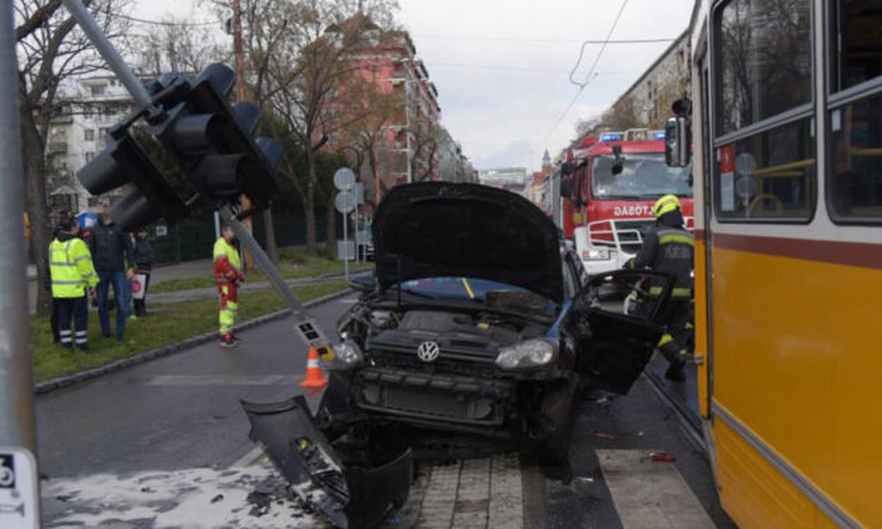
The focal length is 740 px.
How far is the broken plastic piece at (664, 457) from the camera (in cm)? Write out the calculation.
Opposite edges: (650, 456), (675, 457)
True span ≈ 19.1 cm
Span in the image = √((675 − 650)² + (457 − 456)²) = 25 px
Depth = focal length × true span ÷ span in the image = 740 × 19.1 ÷ 25 = 565.4 cm
